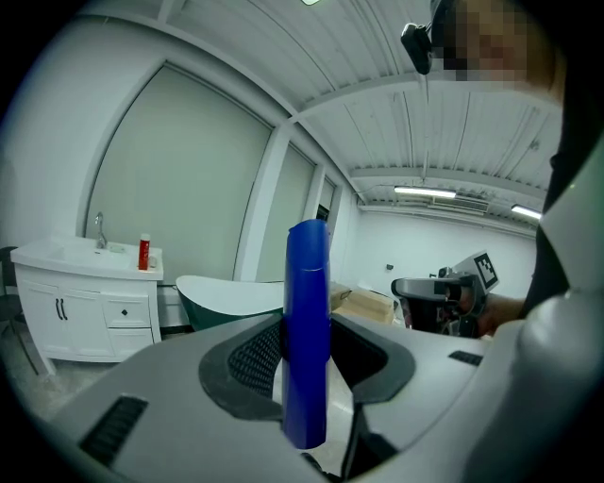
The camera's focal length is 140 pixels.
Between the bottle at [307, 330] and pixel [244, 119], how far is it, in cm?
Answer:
213.9 centimetres
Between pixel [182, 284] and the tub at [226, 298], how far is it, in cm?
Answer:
42.1 centimetres
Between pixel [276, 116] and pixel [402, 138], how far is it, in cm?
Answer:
180.8 centimetres
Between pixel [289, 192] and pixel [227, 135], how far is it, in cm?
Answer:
114.6 centimetres
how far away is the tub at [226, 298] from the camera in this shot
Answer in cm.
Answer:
115.4 centimetres
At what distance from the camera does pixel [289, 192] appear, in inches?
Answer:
83.3 inches
